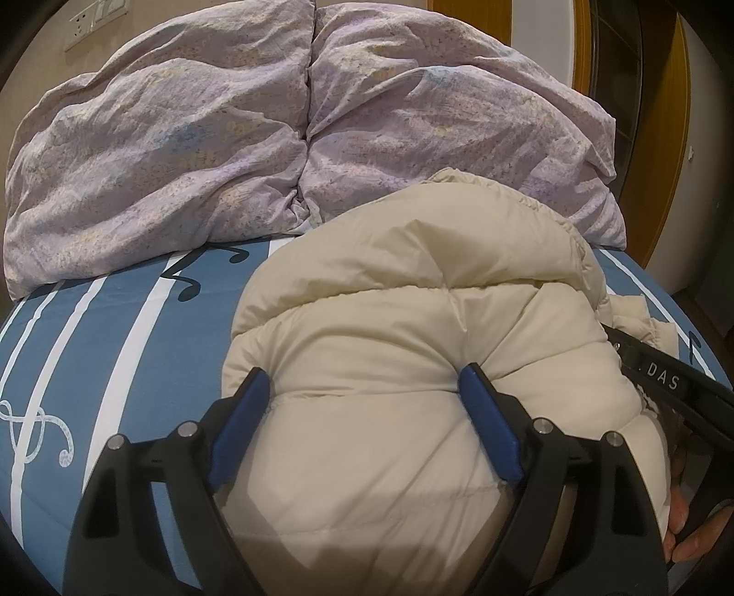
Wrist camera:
Operator: The point at (512, 127) or the point @ (298, 124): which one is nearer the camera?
Robot: The point at (512, 127).
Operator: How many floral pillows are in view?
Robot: two
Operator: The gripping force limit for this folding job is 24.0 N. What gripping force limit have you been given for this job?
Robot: 24.0 N
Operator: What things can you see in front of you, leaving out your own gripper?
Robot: puffy cream jacket, floral pillows, blue bed sheet, wall switches, a hand
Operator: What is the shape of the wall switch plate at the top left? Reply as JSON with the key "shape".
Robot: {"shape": "rectangular"}
